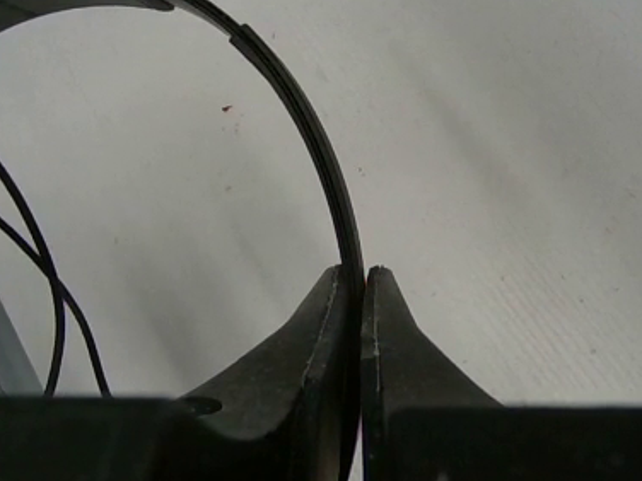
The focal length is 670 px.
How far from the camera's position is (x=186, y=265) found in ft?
1.163

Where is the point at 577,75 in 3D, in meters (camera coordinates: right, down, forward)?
(0.131, -0.084, 0.327)

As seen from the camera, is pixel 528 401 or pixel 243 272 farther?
pixel 243 272

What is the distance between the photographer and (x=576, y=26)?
1.090 ft

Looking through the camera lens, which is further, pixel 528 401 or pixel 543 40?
pixel 543 40

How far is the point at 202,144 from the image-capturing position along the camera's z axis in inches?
14.43

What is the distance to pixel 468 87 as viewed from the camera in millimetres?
339

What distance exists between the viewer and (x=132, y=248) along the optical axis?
36.3cm

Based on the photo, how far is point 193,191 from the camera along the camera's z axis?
0.362 metres

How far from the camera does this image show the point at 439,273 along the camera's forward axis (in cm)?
32.4

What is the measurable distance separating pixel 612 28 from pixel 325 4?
0.507 feet

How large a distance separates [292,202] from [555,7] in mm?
172

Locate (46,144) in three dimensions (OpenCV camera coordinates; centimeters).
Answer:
(-15.3, -5.4, 38.8)

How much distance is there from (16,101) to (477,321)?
28.8cm

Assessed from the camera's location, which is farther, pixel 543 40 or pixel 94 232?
pixel 94 232

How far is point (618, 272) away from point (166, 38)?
27.5 cm

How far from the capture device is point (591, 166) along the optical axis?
1.040ft

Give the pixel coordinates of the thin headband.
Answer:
(272,72)
